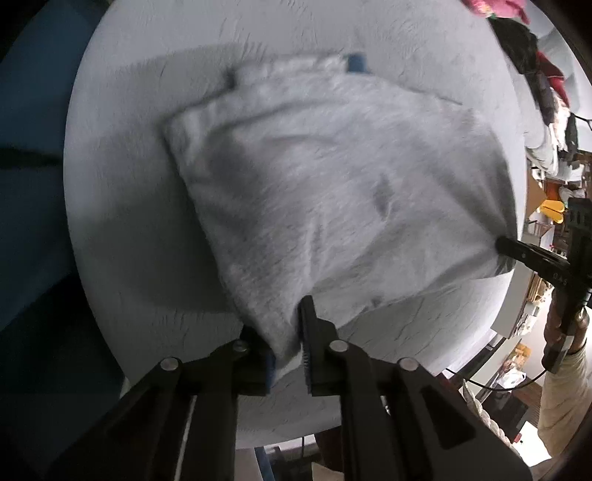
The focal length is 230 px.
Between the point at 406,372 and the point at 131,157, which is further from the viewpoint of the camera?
the point at 131,157

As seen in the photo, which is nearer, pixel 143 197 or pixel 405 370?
pixel 405 370

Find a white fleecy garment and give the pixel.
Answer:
(326,192)

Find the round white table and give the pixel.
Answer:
(122, 222)

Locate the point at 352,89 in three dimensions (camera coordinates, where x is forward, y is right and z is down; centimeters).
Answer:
(11.2, 3.7, -9.2)

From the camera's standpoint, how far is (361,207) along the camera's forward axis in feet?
0.423

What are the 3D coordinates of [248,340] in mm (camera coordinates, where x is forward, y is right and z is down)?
(86, -18, 41)

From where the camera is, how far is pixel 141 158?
107 millimetres

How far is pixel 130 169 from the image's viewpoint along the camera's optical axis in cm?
10.6

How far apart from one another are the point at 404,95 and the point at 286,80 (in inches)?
3.35

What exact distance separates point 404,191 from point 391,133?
40 mm

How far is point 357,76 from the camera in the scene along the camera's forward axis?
111 mm

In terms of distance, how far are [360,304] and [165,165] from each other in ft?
0.504

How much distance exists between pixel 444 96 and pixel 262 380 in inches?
9.36

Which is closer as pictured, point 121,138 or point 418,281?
point 121,138

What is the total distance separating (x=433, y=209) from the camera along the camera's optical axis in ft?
0.487

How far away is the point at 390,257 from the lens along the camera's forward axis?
14.6 centimetres

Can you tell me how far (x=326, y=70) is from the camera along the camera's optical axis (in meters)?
0.109

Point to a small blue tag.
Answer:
(357,63)

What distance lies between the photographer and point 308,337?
0.284ft
